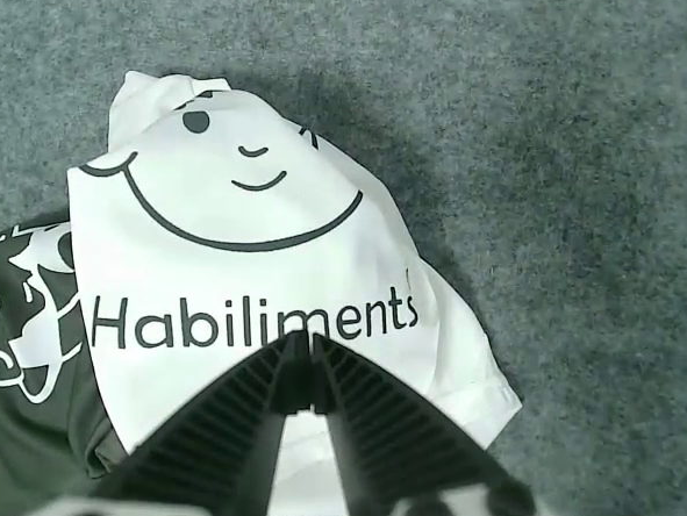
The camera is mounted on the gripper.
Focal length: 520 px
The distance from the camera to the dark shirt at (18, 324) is 9.8 inches.
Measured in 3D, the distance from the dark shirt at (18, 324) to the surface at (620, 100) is 12.6 inches.
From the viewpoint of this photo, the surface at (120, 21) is 12.0 inches away.
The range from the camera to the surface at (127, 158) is 7.2 inches.
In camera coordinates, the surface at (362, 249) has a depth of 8.1 inches.
